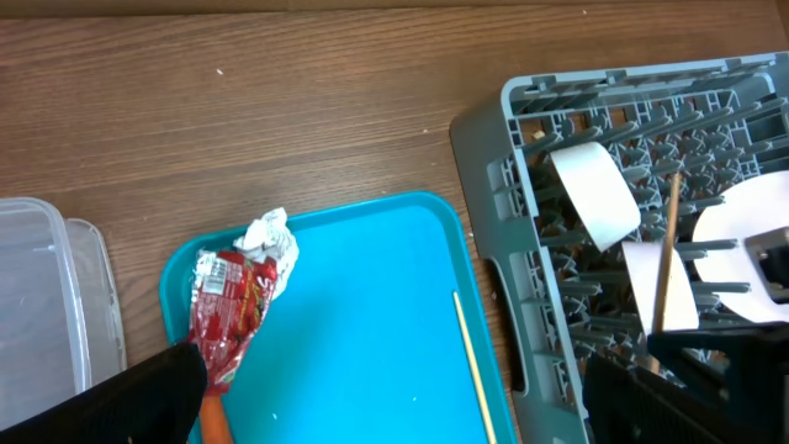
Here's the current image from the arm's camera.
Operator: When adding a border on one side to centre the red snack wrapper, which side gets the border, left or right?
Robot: left
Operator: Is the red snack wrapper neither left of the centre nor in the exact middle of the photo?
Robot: no
